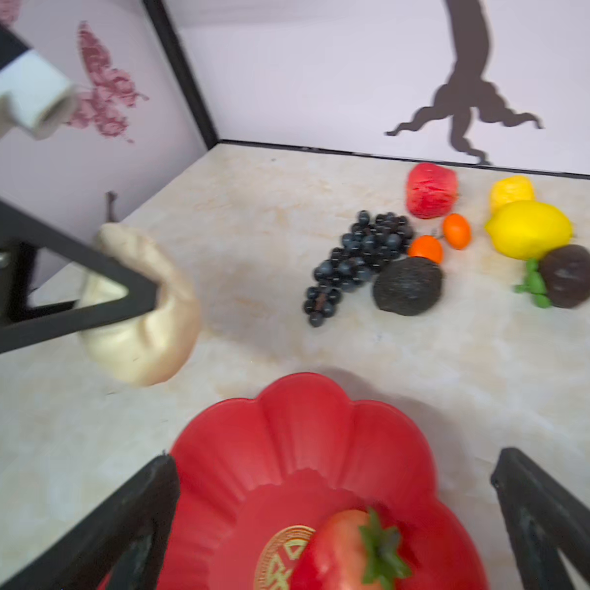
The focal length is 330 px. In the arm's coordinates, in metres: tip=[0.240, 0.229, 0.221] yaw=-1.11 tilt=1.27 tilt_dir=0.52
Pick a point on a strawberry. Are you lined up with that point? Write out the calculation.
Strawberry: at (341, 551)
Going straight down, the gripper lands at: (386, 569)
Offset right in the picture ≈ -0.026 m
Offset up in the picture ≈ 0.008 m
Picture right, in the arm's axes = (cos(yaw), sin(yaw)) = (cos(-1.11), sin(-1.11)) = (0.445, -0.896)
Picture up, in the arm's axes = (-sin(yaw), cos(yaw)) = (0.896, 0.445)
Move = offset right × picture right + offset up × picture up = -0.026 × (0.445, -0.896) + 0.008 × (0.896, 0.445) = (-0.004, 0.027) m
Goal = tip + move = (0.240, 0.229) + (-0.004, 0.027) = (0.236, 0.256) m
Distance to move = √((-0.004)² + 0.027²) = 0.027 m
Lined up (within 0.02 m)? 0.027 ≥ 0.02, so no
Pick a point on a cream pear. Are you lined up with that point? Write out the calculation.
Cream pear: at (153, 347)
Going straight down, the gripper lands at: (386, 569)
Offset right in the picture ≈ -0.110 m
Offset up in the picture ≈ 0.075 m
Picture right, in the arm's axes = (cos(yaw), sin(yaw)) = (cos(-1.11), sin(-1.11)) = (0.445, -0.896)
Picture up, in the arm's axes = (-sin(yaw), cos(yaw)) = (0.896, 0.445)
Move = offset right × picture right + offset up × picture up = -0.110 × (0.445, -0.896) + 0.075 × (0.896, 0.445) = (0.018, 0.132) m
Goal = tip + move = (0.240, 0.229) + (0.018, 0.132) = (0.258, 0.361) m
Distance to move = √(0.018² + 0.132²) = 0.133 m
Lined up (within 0.02 m)? 0.133 ≥ 0.02, so no
